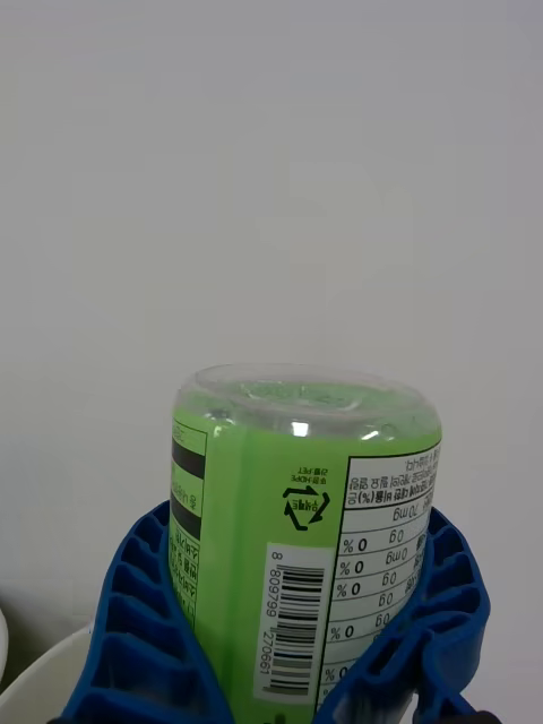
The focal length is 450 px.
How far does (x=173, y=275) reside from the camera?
0.272 metres

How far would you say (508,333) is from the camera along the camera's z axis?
0.825 feet

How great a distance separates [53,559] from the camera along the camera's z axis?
343mm

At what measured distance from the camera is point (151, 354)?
0.287 m

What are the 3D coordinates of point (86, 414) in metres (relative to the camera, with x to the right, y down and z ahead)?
(-0.123, 0.034, 0.302)

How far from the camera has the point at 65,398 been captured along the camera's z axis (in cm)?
30.1

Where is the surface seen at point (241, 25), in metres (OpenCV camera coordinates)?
(-0.014, -0.183, 0.236)

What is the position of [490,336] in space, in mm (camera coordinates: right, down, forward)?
(129, -17, 254)

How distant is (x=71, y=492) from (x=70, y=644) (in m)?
0.111

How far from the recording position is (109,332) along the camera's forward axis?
286mm

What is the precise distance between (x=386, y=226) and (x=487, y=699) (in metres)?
0.360

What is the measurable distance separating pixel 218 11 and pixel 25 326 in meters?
0.218

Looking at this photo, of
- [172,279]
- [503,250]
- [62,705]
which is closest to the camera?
[503,250]

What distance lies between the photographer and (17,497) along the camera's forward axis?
1.071ft

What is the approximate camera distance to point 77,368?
0.966 ft

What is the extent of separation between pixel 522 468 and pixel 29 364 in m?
0.322

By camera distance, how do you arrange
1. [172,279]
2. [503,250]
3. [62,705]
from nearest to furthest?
[503,250] → [172,279] → [62,705]

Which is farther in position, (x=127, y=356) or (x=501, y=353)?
(x=127, y=356)

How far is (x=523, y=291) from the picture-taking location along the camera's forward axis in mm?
245

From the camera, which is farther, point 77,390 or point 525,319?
point 77,390

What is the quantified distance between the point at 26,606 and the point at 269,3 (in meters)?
0.461

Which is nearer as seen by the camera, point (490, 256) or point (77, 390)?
point (490, 256)

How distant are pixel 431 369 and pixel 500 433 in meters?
0.056
